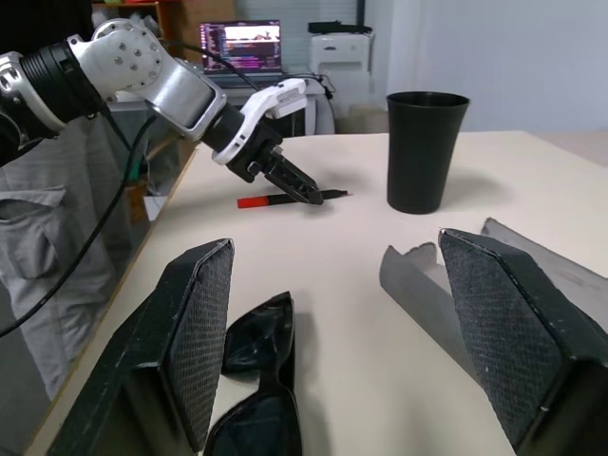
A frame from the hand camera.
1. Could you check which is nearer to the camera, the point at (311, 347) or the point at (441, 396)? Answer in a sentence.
Pretty sure it's the point at (441, 396).
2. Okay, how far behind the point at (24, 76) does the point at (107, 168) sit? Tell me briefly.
Around 0.533 meters, I think.
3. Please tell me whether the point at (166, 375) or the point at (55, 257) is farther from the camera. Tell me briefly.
Looks like the point at (55, 257).
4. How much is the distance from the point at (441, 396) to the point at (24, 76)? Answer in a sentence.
It comes to 0.376 meters.
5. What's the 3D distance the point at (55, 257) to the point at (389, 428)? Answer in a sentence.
That's roughly 0.766 meters.
